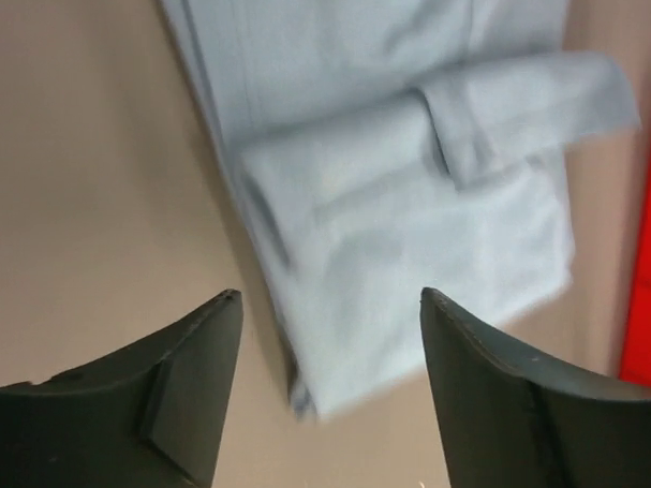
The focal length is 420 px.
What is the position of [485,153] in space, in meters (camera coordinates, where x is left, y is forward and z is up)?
(-0.086, 0.225, 0.049)

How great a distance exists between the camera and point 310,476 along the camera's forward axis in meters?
0.294

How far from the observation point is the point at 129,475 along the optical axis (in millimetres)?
71

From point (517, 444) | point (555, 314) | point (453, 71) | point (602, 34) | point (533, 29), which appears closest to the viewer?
point (517, 444)

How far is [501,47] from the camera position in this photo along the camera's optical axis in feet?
0.815

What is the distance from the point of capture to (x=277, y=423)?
262 mm

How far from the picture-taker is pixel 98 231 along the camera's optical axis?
0.176 meters

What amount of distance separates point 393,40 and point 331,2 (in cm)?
3.8

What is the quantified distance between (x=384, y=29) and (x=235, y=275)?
0.471ft

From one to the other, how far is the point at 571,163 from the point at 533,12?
143 mm

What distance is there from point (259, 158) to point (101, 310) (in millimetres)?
98

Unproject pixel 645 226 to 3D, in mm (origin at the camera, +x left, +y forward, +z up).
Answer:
(-351, 453, 19)

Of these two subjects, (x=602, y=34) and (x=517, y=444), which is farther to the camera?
(x=602, y=34)

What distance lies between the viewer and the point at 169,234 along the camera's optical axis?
19.2 centimetres

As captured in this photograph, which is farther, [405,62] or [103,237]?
[405,62]

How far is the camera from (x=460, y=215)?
10.10 inches

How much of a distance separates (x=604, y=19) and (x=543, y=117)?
152 mm

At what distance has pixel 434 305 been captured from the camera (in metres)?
0.128

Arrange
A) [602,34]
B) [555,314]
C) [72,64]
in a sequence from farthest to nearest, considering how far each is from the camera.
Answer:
[555,314] → [602,34] → [72,64]

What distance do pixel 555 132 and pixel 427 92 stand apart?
3.56 inches

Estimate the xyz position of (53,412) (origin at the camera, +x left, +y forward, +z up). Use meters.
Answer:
(0.033, 0.050, -0.020)

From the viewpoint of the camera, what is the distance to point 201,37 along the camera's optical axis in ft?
0.547

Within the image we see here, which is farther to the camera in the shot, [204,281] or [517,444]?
[204,281]
